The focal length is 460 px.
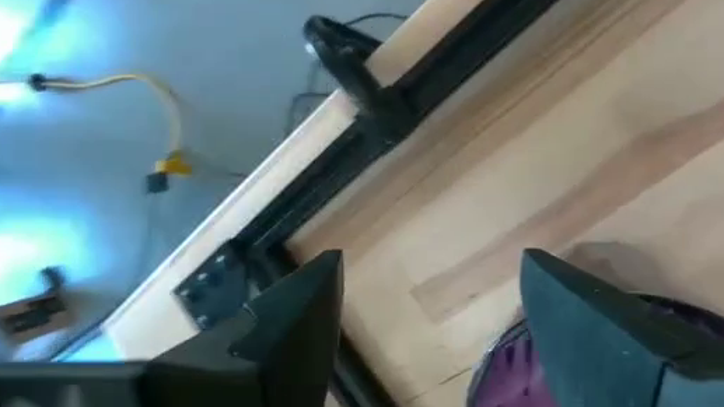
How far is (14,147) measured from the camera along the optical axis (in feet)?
6.005

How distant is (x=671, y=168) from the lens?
193 mm

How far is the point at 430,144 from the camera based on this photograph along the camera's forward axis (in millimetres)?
239

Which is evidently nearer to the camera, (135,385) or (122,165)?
(135,385)

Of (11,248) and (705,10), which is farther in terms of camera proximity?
(11,248)

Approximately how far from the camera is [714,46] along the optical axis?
0.179m

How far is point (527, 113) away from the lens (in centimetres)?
21.6

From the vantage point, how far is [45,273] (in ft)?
6.146

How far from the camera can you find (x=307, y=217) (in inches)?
10.80

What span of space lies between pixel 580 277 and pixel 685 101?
6.04 inches

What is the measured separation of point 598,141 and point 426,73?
8.9cm

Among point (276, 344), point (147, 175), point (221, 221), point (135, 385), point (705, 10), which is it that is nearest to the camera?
point (135, 385)

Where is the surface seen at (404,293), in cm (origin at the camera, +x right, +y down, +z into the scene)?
(2.4, 5.1, 25.9)

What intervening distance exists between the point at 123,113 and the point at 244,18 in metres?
0.574

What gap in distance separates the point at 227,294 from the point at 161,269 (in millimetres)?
70

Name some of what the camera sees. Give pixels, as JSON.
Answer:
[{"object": "cup", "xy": [532, 378]}]

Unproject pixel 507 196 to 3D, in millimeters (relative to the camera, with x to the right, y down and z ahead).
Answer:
(74, -4, 226)

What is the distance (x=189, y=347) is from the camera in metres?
0.064
